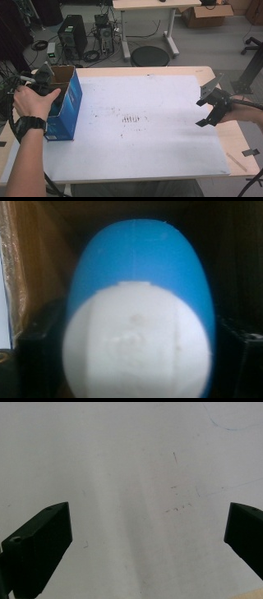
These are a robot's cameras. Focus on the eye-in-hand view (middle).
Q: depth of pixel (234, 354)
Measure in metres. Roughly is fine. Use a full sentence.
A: Pixel (234, 354) has a depth from the camera of 0.08 m.
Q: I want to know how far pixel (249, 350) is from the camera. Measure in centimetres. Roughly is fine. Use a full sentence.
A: Pixel (249, 350) sits 7 cm from the camera.
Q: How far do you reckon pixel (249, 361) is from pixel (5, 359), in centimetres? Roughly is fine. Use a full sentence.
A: A straight line from pixel (249, 361) to pixel (5, 359) would be 7 cm long.
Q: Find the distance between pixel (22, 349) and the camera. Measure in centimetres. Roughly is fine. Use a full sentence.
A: In camera coordinates, pixel (22, 349) has a depth of 7 cm.
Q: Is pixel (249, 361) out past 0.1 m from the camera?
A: no
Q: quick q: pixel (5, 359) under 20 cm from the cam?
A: yes
